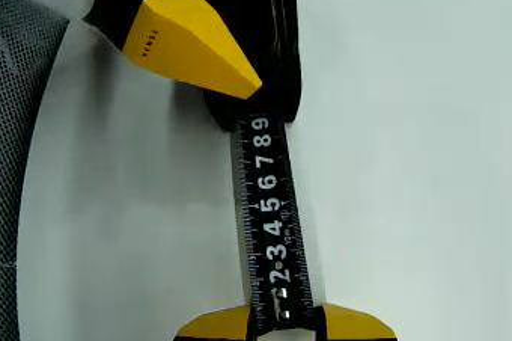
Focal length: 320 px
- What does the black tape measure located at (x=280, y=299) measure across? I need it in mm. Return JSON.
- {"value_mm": 23}
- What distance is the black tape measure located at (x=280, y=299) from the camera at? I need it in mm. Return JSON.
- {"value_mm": 108}
